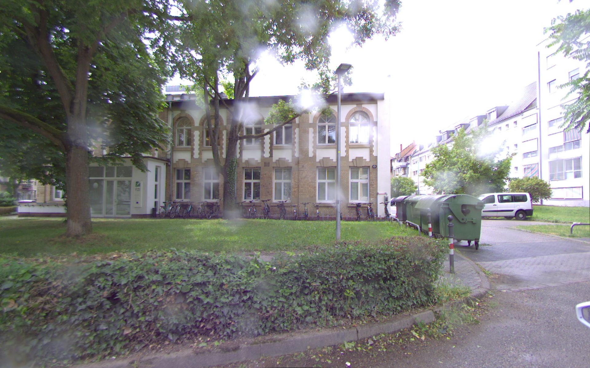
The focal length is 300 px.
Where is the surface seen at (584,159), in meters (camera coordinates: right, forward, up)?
(29.79, 31.36, 2.63)

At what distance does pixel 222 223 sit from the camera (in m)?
12.1

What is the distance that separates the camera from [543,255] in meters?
7.27

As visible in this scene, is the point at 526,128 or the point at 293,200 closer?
the point at 293,200

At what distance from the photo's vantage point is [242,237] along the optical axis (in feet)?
27.6

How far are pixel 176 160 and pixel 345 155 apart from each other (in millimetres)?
11567

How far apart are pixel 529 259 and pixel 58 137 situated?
1155cm

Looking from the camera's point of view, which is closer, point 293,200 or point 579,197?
point 293,200

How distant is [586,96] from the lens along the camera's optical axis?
27.2 ft

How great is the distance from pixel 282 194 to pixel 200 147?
6501mm

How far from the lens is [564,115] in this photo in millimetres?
9491

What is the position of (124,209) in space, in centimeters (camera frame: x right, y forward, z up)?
(-1225, 2146, -160)

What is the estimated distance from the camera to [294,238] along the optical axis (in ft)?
27.4

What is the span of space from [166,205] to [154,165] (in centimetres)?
317

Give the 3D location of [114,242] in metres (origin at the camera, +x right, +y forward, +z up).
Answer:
(-4.62, 7.65, -1.36)

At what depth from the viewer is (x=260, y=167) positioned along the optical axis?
20120 millimetres

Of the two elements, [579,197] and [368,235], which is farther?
[579,197]

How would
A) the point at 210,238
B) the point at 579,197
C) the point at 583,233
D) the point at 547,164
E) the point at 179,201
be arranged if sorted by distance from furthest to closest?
the point at 547,164 → the point at 579,197 → the point at 179,201 → the point at 583,233 → the point at 210,238

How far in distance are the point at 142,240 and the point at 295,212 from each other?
38.1 ft

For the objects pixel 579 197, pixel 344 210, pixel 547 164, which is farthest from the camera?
pixel 547 164

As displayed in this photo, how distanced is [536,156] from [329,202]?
33.9 m

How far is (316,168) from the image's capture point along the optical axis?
19976mm

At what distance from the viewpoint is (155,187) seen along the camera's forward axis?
20.4 meters
